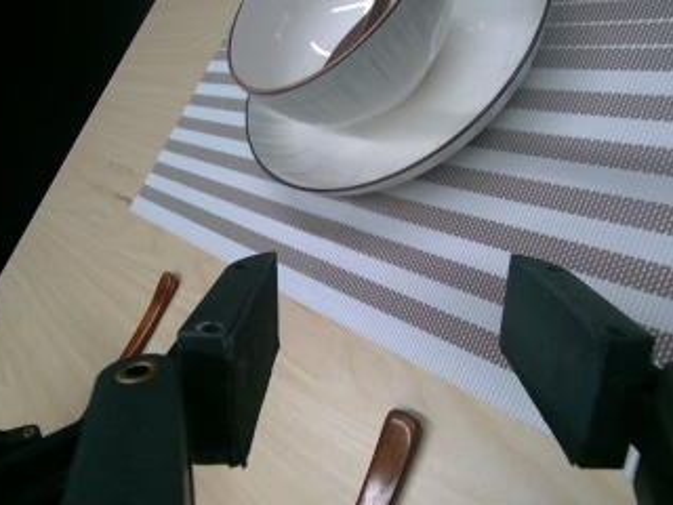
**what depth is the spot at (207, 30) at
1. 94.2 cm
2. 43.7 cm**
2

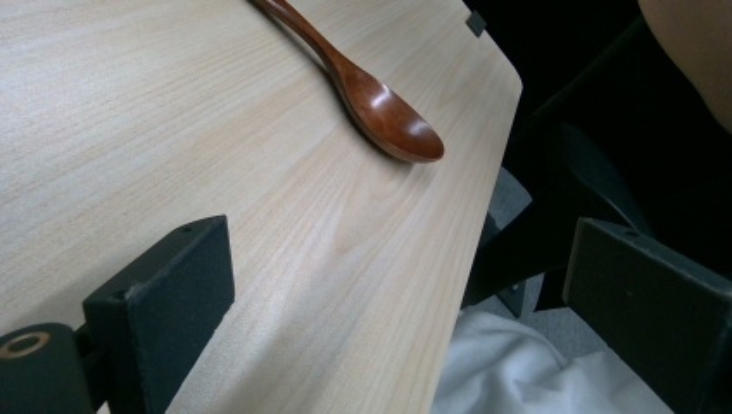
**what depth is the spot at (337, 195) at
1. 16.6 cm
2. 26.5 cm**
1

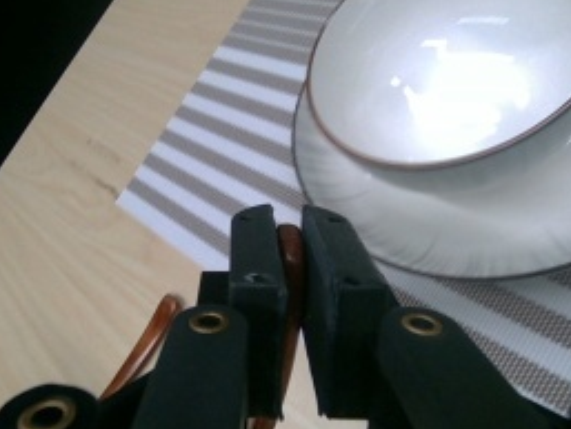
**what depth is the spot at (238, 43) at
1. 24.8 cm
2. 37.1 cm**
2

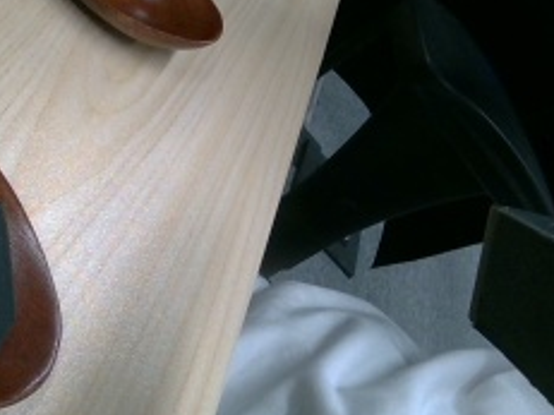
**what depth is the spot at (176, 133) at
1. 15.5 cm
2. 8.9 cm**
1

